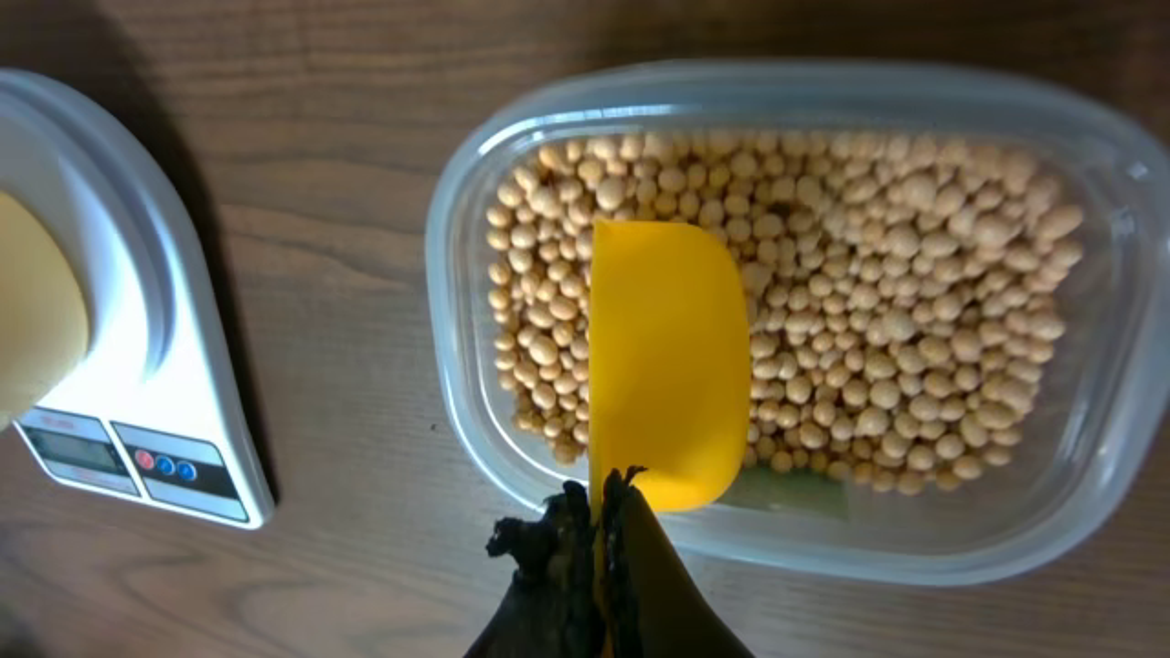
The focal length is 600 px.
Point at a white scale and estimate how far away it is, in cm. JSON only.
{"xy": [136, 435], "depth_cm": 29.5}
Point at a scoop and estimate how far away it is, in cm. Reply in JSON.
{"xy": [668, 307], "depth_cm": 11.9}
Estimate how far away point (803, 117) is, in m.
0.123
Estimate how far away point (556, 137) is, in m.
0.143
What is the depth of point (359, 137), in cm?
22.4
